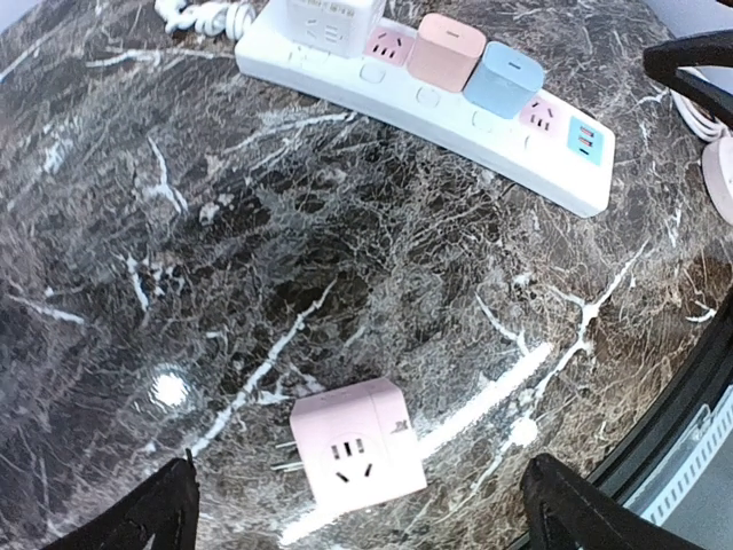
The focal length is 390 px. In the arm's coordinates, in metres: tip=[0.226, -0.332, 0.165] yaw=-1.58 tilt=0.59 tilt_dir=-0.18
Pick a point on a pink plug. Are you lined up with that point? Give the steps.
Pink plug: at (355, 435)
Going straight down, the gripper lands at: (343, 416)
Error right in the picture ~ 0.006 m
Error up in the picture ~ -0.010 m
Picture right, in the arm's axes = (cos(yaw), sin(yaw)) = (cos(-1.58), sin(-1.58)) = (-0.009, -1.000)
Picture up, in the arm's axes = (-sin(yaw), cos(yaw)) = (1.000, -0.009)
Move = error right * picture right + error up * picture up = 0.006 * (-0.009, -1.000) + (-0.010) * (1.000, -0.009) = (-0.010, -0.006) m
New position = tip + move = (0.226, -0.332) + (-0.010, -0.006) = (0.216, -0.338) m
Length of the move = sqrt((-0.010)**2 + (-0.006)**2) = 0.012 m
Lined up (within 0.02 m)? 0.012 < 0.02, so yes
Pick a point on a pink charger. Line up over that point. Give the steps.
Pink charger: at (449, 46)
Going straight down, the gripper lands at: (343, 416)
Error right in the picture ~ 0.065 m
Error up in the picture ~ 0.211 m
Picture right, in the arm's axes = (cos(yaw), sin(yaw)) = (cos(-1.58), sin(-1.58)) = (-0.009, -1.000)
Picture up, in the arm's axes = (-sin(yaw), cos(yaw)) = (1.000, -0.009)
Move = error right * picture right + error up * picture up = 0.065 * (-0.009, -1.000) + 0.211 * (1.000, -0.009) = (0.210, -0.067) m
New position = tip + move = (0.226, -0.332) + (0.210, -0.067) = (0.436, -0.399) m
Length of the move = sqrt(0.210**2 + (-0.067)**2) = 0.220 m
Lined up before the move (within 0.02 m)? 0.220 >= 0.02, so no
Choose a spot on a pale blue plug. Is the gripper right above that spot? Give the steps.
Pale blue plug: at (507, 77)
Going straight down, the gripper lands at: (343, 416)
Error right in the picture ~ 0.102 m
Error up in the picture ~ 0.193 m
Picture right, in the arm's axes = (cos(yaw), sin(yaw)) = (cos(-1.58), sin(-1.58)) = (-0.009, -1.000)
Picture up, in the arm's axes = (-sin(yaw), cos(yaw)) = (1.000, -0.009)
Move = error right * picture right + error up * picture up = 0.102 * (-0.009, -1.000) + 0.193 * (1.000, -0.009) = (0.192, -0.104) m
New position = tip + move = (0.226, -0.332) + (0.192, -0.104) = (0.418, -0.436) m
Length of the move = sqrt(0.192**2 + (-0.104)**2) = 0.218 m
Lined up (within 0.02 m)? 0.218 >= 0.02, so no
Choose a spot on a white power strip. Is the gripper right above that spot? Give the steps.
White power strip: at (533, 157)
Going straight down, the gripper lands at: (343, 416)
Error right in the picture ~ 0.136 m
Error up in the picture ~ 0.159 m
Picture right, in the arm's axes = (cos(yaw), sin(yaw)) = (cos(-1.58), sin(-1.58)) = (-0.009, -1.000)
Picture up, in the arm's axes = (-sin(yaw), cos(yaw)) = (1.000, -0.009)
Move = error right * picture right + error up * picture up = 0.136 * (-0.009, -1.000) + 0.159 * (1.000, -0.009) = (0.158, -0.137) m
New position = tip + move = (0.226, -0.332) + (0.158, -0.137) = (0.384, -0.469) m
Length of the move = sqrt(0.158**2 + (-0.137)**2) = 0.209 m
Lined up (within 0.02 m)? 0.209 >= 0.02, so no
